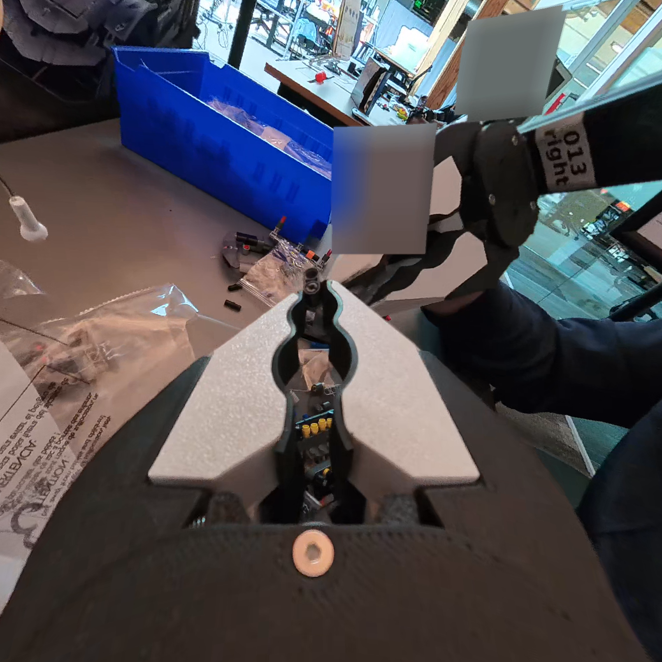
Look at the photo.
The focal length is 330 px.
Is pixel x=280, y=254 in excess of 80 centimetres from the lens?
Answer: no
need distance pixel x=419, y=315 to pixel x=289, y=275
Answer: Approximately 21.3 centimetres.
Let me know the depth of pixel x=289, y=275.
Answer: 36.9 centimetres.
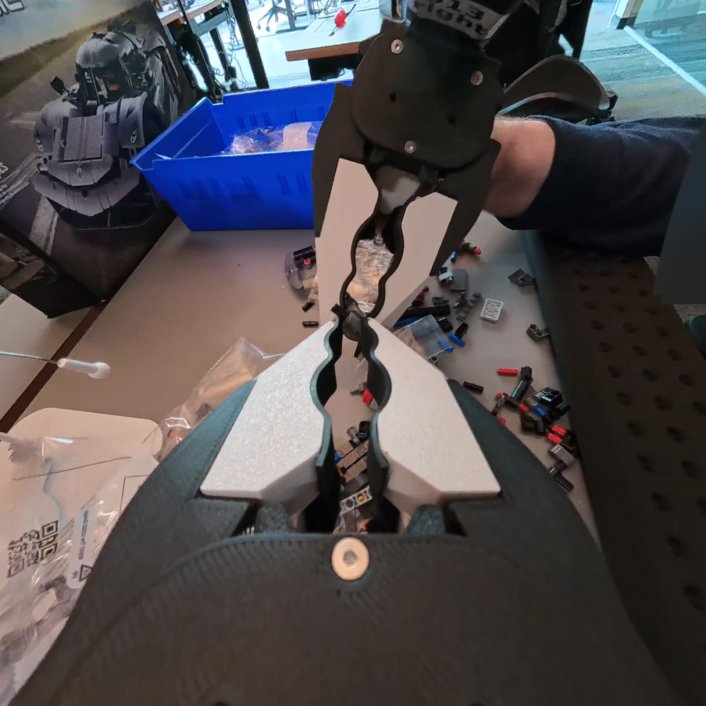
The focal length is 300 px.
Is pixel x=197, y=119 in excess of 30 centimetres from the lens?
Answer: yes
need distance pixel x=627, y=181 to pixel x=225, y=45
Answer: Approximately 450.4 centimetres.
Let me know the depth of pixel x=225, y=45.
Answer: 311.7 centimetres.
